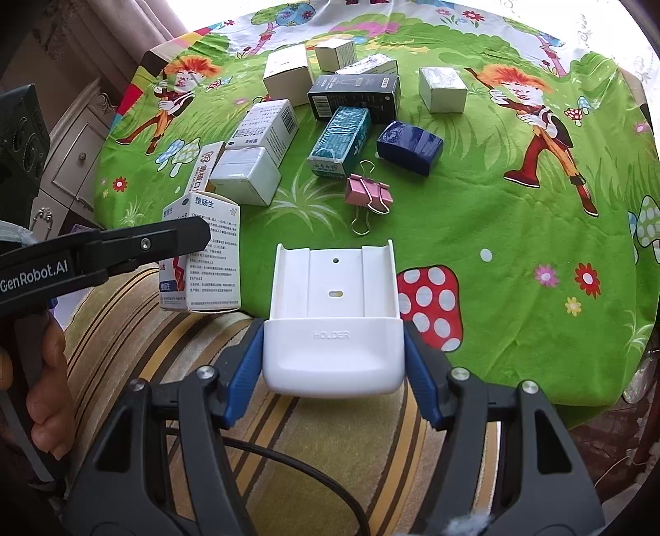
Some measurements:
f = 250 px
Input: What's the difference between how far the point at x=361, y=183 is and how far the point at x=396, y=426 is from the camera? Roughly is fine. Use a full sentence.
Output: Along the optical axis, the point at x=361, y=183 is offset behind the point at x=396, y=426 by 7 cm.
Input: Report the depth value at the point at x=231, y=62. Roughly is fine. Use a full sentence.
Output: The estimated depth of the point at x=231, y=62 from the camera is 39 cm.
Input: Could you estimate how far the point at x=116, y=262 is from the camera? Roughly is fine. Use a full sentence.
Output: Along the camera's viewing axis, the point at x=116, y=262 is 7 cm out.
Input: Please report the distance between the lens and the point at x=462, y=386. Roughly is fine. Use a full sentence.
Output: From where the picture was taken, the point at x=462, y=386 is about 7 cm away.
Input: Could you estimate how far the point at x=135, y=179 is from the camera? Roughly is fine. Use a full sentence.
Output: Relative to the camera, the point at x=135, y=179 sits at a depth of 30 cm.
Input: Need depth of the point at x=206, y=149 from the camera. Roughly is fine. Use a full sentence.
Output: The point at x=206, y=149 appears at a camera distance of 25 cm.
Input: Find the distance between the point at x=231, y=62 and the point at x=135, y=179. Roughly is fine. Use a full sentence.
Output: The direct distance between the point at x=231, y=62 and the point at x=135, y=179 works out to 32 cm.
